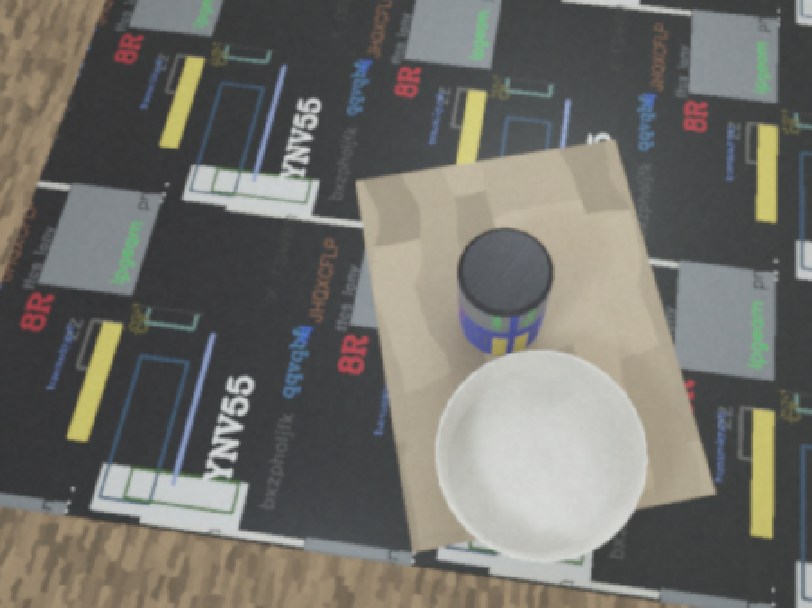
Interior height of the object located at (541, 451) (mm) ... 62 millimetres
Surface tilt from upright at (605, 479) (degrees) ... 90 deg
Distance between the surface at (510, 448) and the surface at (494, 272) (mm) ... 156 millimetres
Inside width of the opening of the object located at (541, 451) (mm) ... 156 millimetres
